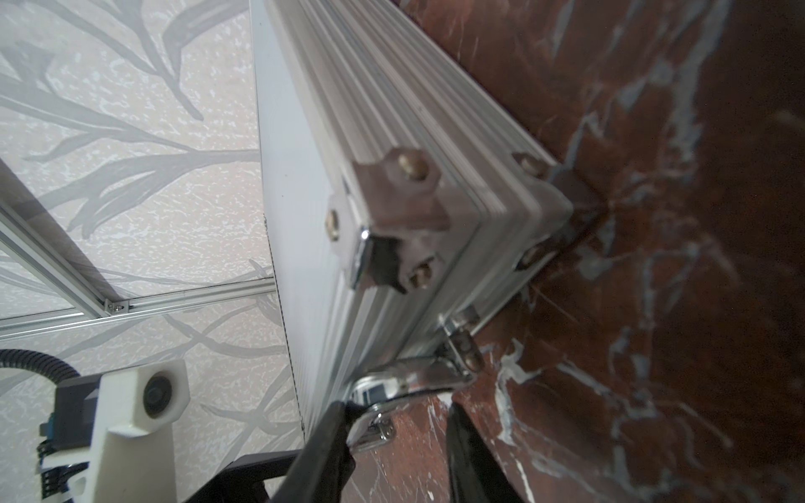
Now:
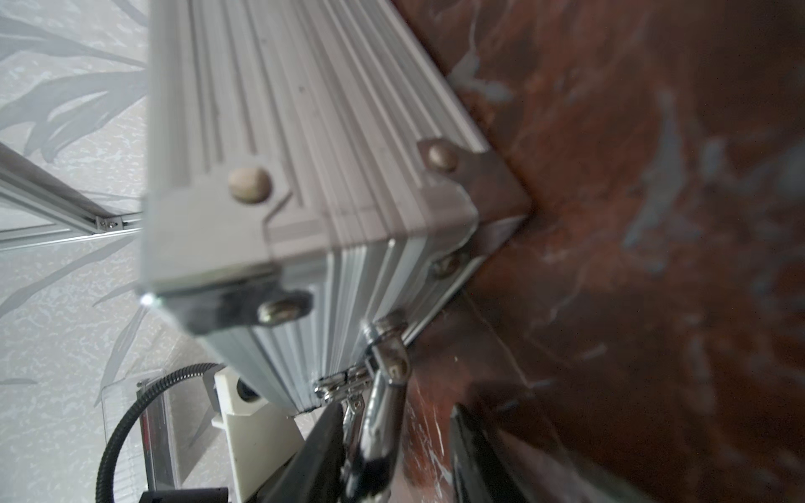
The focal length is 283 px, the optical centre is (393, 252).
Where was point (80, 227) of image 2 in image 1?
[90, 309]
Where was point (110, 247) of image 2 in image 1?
[110, 332]
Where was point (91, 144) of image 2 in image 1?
[126, 220]
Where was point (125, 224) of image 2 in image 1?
[131, 307]
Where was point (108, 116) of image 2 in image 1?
[149, 192]
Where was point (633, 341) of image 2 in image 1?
[481, 23]
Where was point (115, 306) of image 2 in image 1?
hidden
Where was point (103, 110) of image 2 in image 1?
[146, 187]
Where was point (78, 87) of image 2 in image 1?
[134, 167]
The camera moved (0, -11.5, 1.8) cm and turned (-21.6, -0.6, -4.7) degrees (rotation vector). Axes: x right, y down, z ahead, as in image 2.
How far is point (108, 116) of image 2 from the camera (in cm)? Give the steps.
Match in image 1: (149, 192)
Lens distortion: small
Without the rotation = (149, 192) rotated by (21.6, 0.6, 4.7) degrees = (120, 40)
Shift in y = 40 − 116 = -76 px
Pixels from centre = 40 − 252 = -212 px
Depth = (focal length × move down − pixels from centre × move ahead) ÷ shift = (283 × (-11.5) − (-212) × 1.8) ÷ (-76) = (-3254.5 − (-381.6)) ÷ (-76) = -2872.9 ÷ (-76) = 37.8 cm
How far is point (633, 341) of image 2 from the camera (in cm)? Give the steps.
Match in image 1: (481, 23)
Lens distortion: small, but non-square pixels can throw off triangulation
Depth by eye ≈ 4.5 cm
